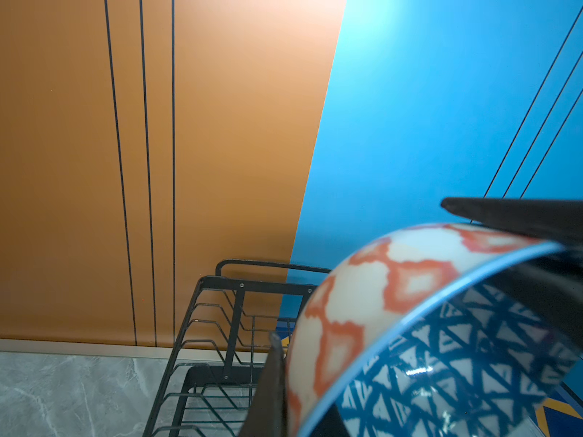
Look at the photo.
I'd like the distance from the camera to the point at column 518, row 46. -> 33.7 centimetres
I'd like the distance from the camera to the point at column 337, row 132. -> 36.5 centimetres
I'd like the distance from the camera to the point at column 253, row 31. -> 30.3 centimetres
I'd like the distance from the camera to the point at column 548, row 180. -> 43.3 centimetres
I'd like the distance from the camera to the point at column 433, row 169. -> 40.5 centimetres
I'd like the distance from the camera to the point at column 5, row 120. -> 32.0 centimetres
